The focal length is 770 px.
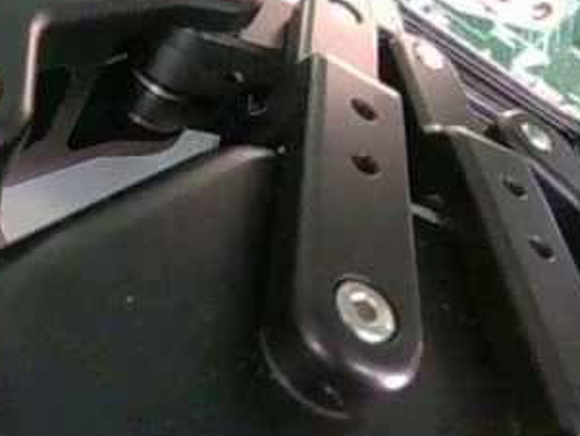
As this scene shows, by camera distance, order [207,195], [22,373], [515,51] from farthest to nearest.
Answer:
[515,51]
[207,195]
[22,373]

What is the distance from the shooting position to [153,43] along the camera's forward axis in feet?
0.323

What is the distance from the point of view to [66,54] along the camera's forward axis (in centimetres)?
8.7

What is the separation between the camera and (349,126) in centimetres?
8.6

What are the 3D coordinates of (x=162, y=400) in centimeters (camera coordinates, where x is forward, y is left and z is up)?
(5.7, 0.9, -1.4)

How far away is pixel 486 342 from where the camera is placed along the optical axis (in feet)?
0.261

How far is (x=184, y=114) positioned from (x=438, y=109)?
1.37 inches

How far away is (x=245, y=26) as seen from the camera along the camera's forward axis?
4.06 inches

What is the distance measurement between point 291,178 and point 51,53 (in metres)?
0.031

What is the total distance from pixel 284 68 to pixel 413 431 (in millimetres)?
53

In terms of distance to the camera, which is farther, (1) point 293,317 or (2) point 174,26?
(2) point 174,26

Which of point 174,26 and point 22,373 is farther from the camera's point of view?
point 174,26

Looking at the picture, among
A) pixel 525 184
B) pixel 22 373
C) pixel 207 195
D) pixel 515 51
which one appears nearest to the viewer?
pixel 22 373

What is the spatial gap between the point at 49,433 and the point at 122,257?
0.059 feet

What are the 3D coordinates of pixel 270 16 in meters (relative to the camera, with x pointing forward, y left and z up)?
(0.108, 0.003, 0.028)

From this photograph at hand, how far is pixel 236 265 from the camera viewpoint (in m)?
0.071

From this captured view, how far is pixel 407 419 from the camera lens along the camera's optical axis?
67 mm

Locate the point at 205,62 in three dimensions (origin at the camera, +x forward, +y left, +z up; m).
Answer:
(0.101, 0.011, 0.020)

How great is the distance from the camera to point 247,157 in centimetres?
8.3

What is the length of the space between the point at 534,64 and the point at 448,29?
0.024 m

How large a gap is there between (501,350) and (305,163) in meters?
0.027

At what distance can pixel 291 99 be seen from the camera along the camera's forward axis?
0.092 metres

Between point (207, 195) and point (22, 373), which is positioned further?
point (207, 195)
